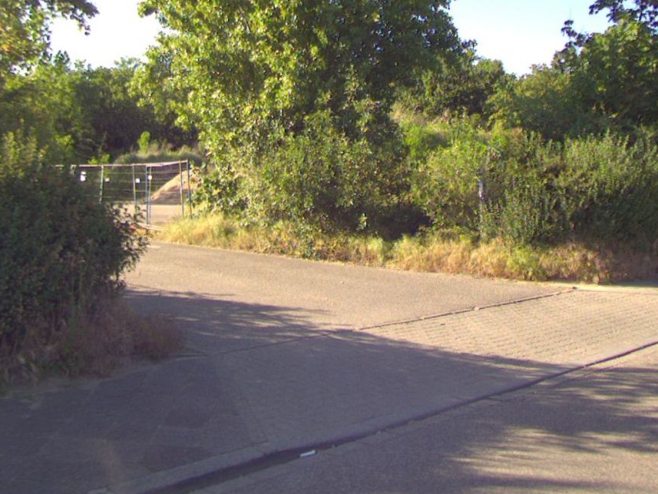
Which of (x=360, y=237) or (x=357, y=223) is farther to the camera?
(x=357, y=223)

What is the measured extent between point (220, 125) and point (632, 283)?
31.5ft

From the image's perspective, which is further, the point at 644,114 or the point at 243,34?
the point at 243,34

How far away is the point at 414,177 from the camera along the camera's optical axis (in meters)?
13.5

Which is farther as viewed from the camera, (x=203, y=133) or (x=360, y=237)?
(x=203, y=133)

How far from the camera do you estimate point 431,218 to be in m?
15.9

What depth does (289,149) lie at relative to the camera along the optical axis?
1418 centimetres

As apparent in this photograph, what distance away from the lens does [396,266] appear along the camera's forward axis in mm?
13216

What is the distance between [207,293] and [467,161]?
17.6ft

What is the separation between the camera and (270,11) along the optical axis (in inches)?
631

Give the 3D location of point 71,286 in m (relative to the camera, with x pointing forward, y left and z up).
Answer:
(6.41, 2.23, -0.33)

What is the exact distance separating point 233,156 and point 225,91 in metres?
1.55

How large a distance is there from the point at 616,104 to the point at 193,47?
9.15 m

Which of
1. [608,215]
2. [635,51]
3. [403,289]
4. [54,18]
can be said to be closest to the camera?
[54,18]

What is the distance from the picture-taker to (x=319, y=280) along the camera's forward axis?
11106mm

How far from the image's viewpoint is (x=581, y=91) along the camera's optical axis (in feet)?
48.7

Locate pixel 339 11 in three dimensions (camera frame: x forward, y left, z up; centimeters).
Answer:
(1592, -21, 480)

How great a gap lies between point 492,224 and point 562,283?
1689 mm

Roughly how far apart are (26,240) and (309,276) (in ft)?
20.3

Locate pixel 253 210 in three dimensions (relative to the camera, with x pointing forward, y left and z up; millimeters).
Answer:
(17139, 1725, 792)

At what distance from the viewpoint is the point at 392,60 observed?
1656cm

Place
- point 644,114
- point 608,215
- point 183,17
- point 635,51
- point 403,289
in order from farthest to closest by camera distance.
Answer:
point 183,17 > point 644,114 > point 635,51 > point 608,215 > point 403,289

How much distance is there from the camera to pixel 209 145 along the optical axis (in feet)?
62.4
